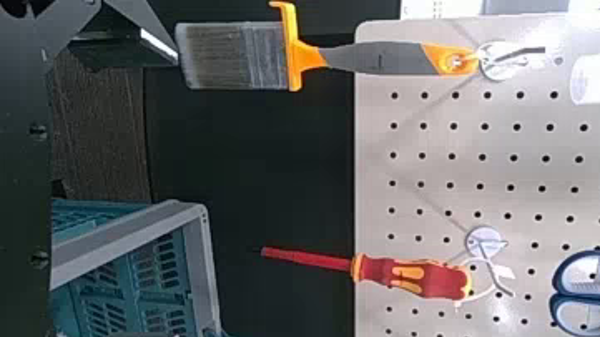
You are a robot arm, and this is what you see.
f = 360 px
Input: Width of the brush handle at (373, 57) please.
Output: 2.2 centimeters
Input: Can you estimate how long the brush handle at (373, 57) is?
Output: 11.5 centimeters
